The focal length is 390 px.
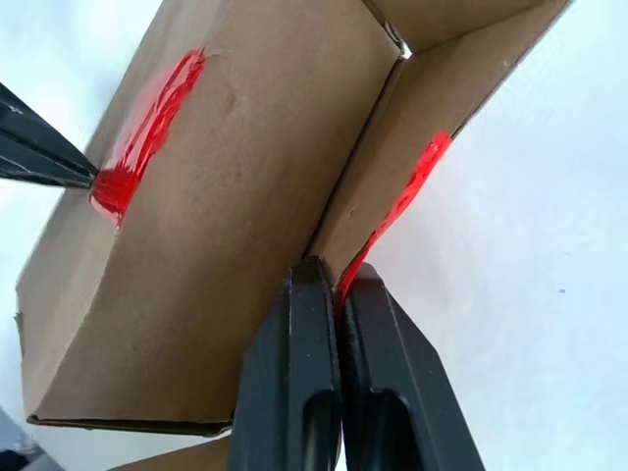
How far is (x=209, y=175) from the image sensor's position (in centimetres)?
9.0

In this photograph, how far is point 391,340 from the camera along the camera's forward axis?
0.064 meters

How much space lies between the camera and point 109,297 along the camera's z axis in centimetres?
8.4

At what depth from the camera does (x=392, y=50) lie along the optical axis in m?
0.121

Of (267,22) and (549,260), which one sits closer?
(267,22)

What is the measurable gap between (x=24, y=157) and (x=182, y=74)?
0.257 feet

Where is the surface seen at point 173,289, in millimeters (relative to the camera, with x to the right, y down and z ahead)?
(-31, 13, 90)

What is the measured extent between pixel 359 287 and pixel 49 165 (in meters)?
0.119

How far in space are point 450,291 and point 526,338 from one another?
0.031 metres

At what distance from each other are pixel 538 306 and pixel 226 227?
121 millimetres

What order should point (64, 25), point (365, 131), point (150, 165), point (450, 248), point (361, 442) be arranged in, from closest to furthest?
point (361, 442)
point (150, 165)
point (365, 131)
point (450, 248)
point (64, 25)

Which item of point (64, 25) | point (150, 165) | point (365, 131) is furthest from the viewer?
point (64, 25)

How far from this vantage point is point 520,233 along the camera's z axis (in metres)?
0.150

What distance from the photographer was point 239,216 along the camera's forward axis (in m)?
0.097

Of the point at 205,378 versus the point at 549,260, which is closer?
the point at 205,378

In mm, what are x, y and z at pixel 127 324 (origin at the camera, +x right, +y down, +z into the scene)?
(-40, 20, 86)

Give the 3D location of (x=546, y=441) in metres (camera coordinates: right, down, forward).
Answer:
(0.085, 0.074, 0.135)

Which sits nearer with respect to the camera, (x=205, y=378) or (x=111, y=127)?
(x=205, y=378)

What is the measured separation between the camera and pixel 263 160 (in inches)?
3.91

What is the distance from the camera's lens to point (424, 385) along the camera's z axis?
0.060 meters

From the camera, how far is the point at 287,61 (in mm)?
99

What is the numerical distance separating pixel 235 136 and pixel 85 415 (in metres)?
0.073

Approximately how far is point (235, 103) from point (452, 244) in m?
0.106
